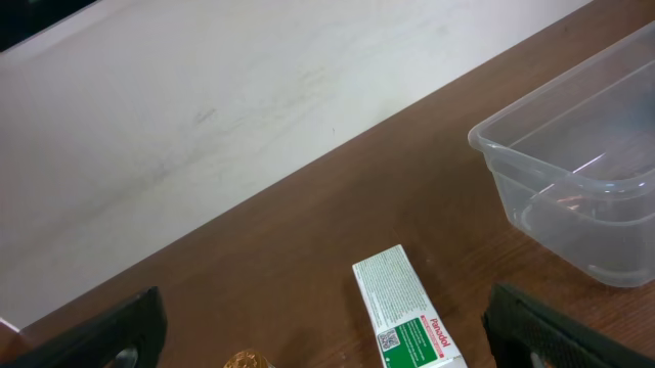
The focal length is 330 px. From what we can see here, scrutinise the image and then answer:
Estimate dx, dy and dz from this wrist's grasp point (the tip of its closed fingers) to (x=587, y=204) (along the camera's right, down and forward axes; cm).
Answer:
(15.7, -2.2, 10.4)

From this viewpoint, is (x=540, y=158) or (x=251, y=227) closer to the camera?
(x=540, y=158)

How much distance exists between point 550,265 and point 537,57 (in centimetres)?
45.4

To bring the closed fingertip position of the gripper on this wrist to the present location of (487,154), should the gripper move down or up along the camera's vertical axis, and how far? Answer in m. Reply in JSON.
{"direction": "up", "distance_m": 0.058}

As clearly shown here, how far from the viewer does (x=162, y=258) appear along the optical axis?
60.2 centimetres

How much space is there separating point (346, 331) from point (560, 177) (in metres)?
0.209

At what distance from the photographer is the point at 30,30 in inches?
18.32

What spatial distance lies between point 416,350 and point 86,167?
58.6cm

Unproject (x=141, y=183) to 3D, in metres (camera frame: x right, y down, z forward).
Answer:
(-0.330, -0.002, 0.582)

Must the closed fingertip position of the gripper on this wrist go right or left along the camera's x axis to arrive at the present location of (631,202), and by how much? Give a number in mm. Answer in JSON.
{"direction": "right", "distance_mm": 164}

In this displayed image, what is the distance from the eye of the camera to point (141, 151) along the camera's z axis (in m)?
0.561

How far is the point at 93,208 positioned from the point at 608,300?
70.1 cm

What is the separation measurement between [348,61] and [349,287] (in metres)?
0.407

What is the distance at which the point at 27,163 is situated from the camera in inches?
20.80

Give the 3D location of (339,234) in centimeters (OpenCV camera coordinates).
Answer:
(1.3, 6.3, 41.9)

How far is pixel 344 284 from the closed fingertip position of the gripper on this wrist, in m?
0.260

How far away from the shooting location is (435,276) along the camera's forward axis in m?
0.301

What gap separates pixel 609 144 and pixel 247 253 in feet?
1.468

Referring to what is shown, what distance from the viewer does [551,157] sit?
0.997 feet

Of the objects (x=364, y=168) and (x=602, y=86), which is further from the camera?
(x=364, y=168)

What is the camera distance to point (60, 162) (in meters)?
0.539

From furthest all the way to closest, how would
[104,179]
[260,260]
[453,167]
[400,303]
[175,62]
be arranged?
1. [104,179]
2. [175,62]
3. [260,260]
4. [453,167]
5. [400,303]

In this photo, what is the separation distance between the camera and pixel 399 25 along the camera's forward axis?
584 mm

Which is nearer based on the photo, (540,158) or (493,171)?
(493,171)

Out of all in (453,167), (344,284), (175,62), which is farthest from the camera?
(175,62)

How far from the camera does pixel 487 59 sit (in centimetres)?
64.9

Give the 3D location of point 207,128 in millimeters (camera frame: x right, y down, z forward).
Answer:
(-210, -98, 572)
